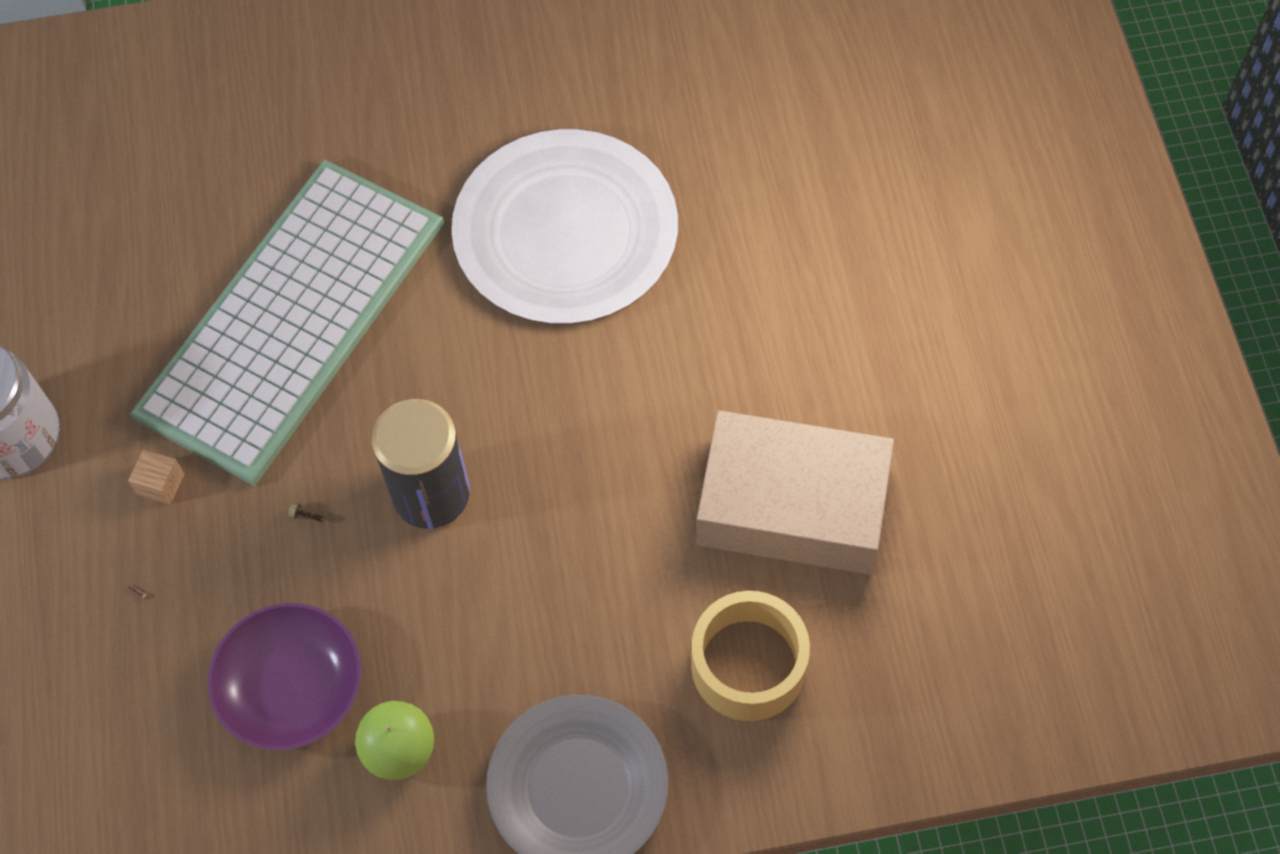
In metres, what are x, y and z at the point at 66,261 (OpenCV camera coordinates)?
(-0.522, -0.151, 1.665)

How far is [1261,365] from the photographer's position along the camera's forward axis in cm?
247.6

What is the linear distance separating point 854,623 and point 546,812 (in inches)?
11.57

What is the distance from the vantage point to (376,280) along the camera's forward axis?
5.348 feet

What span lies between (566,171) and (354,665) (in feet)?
1.661

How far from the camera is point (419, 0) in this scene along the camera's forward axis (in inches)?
70.26

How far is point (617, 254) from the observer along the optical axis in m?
1.652

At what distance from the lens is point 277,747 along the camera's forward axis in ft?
4.721

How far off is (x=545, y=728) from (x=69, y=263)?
0.625 m

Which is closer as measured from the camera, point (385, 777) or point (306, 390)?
point (385, 777)

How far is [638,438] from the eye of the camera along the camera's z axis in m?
1.577

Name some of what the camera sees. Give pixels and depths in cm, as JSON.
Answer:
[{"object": "keyboard", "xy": [287, 321], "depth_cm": 161.7}, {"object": "box", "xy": [794, 492], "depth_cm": 149.1}]

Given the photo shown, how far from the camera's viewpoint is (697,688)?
1.477m

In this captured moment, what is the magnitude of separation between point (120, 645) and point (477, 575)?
298mm

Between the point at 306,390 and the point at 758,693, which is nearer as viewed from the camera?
the point at 758,693

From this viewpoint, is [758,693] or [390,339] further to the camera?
[390,339]

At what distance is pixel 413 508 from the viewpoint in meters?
1.501

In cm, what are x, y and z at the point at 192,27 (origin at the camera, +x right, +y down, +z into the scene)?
(-43.4, -38.8, 177.6)
